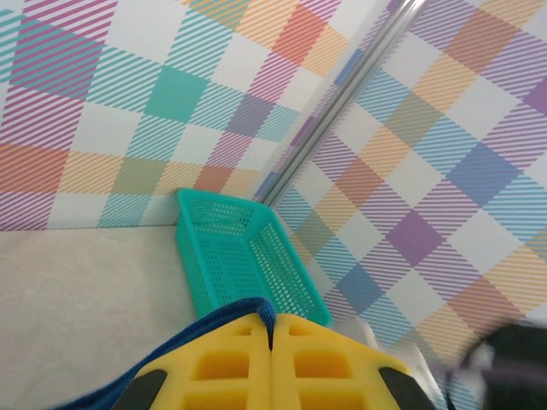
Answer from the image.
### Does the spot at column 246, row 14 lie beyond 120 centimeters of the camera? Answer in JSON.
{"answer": false}

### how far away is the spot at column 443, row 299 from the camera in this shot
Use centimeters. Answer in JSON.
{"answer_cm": 65.6}

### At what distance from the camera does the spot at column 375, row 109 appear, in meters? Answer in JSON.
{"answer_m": 0.748}

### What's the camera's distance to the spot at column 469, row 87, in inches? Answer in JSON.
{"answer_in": 24.6}

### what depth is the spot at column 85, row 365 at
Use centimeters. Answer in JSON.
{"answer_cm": 45.6}

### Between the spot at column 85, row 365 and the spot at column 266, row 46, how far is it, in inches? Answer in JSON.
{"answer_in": 22.3}

